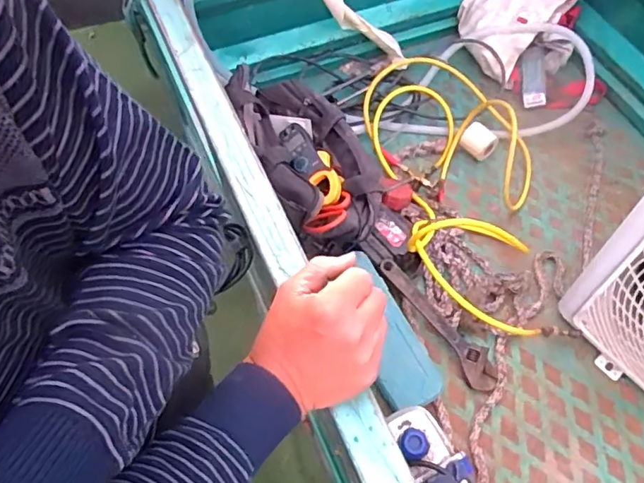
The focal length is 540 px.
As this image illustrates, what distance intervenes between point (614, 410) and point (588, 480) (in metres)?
0.136

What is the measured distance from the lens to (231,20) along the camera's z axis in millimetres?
1181

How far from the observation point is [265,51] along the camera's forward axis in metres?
1.275

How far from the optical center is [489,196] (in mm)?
1146

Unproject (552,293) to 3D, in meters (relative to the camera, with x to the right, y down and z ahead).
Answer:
(0.451, 0.102, 1.034)

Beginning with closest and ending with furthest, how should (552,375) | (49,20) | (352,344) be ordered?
(49,20), (352,344), (552,375)

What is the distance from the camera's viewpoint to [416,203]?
1.136 meters

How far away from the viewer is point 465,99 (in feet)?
4.327

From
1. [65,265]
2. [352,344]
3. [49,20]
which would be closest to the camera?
[49,20]

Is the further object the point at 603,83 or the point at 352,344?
the point at 603,83

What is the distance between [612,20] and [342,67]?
69.0 cm

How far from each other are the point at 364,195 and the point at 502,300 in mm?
339

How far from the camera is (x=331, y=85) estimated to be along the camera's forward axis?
4.394 feet

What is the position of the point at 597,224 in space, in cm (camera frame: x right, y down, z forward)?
(58.8, -3.7, 111.9)

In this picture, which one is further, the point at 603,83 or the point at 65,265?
the point at 603,83

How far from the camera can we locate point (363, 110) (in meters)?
1.276

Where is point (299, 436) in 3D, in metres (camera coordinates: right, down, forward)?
(-0.054, 0.484, 1.361)

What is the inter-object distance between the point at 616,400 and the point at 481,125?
634mm

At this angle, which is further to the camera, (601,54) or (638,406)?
(601,54)

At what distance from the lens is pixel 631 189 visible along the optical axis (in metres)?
1.172

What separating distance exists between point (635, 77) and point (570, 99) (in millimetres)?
152

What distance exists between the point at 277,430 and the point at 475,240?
760 millimetres

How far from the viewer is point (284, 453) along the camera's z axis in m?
1.378
